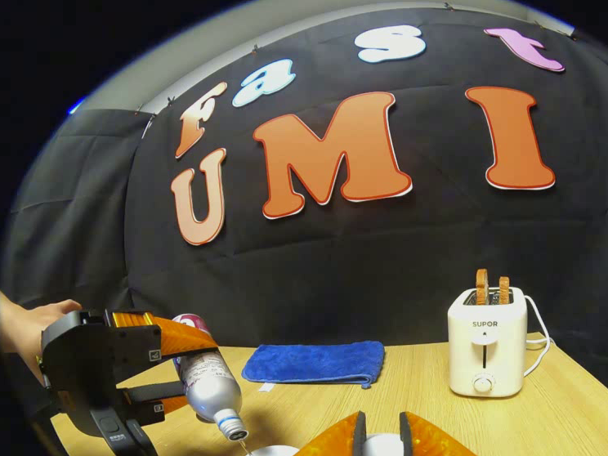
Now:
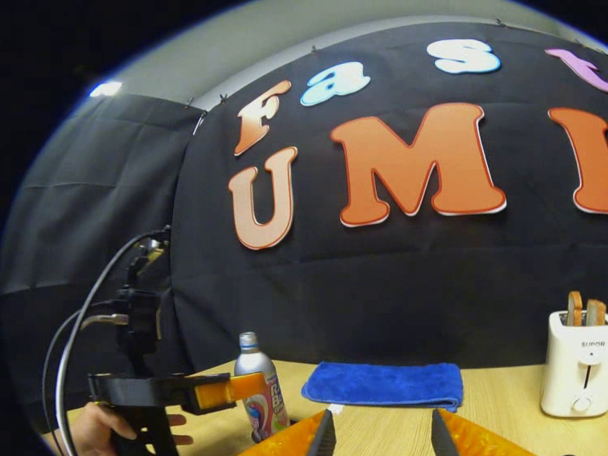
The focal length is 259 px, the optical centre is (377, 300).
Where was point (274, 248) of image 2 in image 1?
[211, 243]
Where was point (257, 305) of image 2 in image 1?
[202, 297]
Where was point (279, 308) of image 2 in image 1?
[221, 298]
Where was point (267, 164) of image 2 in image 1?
[201, 166]
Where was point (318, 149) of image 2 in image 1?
[244, 147]
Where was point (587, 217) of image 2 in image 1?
[503, 195]
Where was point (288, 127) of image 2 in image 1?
[220, 128]
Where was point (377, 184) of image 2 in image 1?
[292, 177]
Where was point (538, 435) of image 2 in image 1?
[441, 412]
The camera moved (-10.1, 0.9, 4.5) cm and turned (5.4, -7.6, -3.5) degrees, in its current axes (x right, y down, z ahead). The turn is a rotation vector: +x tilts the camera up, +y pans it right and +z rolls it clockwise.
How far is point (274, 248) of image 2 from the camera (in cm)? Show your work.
Match in image 1: (211, 243)
Lens distortion: too large to triangulate
Estimated depth ≈ 64.2 cm
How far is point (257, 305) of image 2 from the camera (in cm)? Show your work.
Match in image 1: (202, 297)
Lens distortion: too large to triangulate
Estimated depth ≈ 71.0 cm
